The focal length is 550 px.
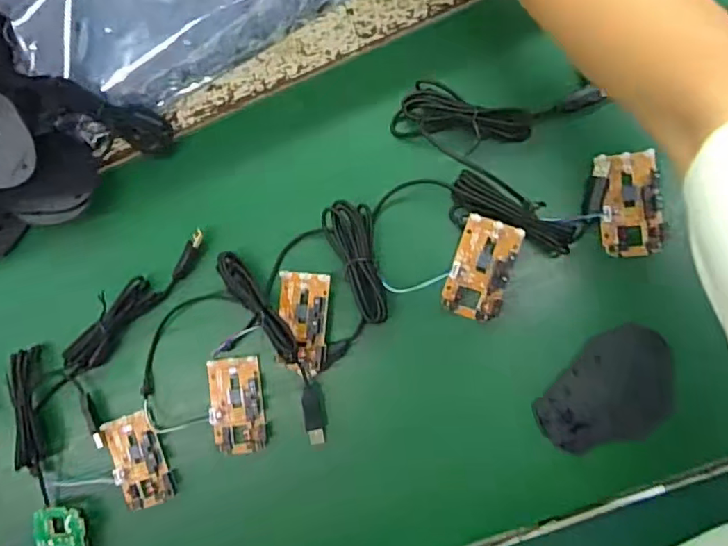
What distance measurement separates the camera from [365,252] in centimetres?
43.4

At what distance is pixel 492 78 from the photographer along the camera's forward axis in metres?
0.464

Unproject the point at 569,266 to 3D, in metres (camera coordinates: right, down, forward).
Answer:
(0.174, -0.006, 0.462)

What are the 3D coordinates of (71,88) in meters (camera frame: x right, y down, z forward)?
(-0.239, -0.150, 0.445)

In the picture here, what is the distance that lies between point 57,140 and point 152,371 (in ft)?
0.709

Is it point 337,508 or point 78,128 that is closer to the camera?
point 78,128

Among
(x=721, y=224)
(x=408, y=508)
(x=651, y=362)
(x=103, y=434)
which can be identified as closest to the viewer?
(x=721, y=224)

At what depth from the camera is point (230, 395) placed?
46.6 cm

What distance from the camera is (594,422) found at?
1.380 ft

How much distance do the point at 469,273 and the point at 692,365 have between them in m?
0.174

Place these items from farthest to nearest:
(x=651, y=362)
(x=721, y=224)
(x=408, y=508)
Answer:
(x=408, y=508), (x=651, y=362), (x=721, y=224)

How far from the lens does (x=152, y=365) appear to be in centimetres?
48.8

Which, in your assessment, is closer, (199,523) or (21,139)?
(21,139)

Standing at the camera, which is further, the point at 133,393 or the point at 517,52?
the point at 133,393

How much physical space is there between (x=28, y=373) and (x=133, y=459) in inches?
4.76

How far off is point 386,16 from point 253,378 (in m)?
0.322

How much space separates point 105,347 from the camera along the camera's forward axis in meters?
0.473

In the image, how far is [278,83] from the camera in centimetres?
46.3

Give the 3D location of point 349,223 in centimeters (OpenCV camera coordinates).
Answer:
(-1.1, -4.0, 43.7)

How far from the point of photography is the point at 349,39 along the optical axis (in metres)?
0.457

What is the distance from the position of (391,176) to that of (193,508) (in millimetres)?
355

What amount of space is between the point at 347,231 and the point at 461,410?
222 mm

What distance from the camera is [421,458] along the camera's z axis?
54.5 centimetres
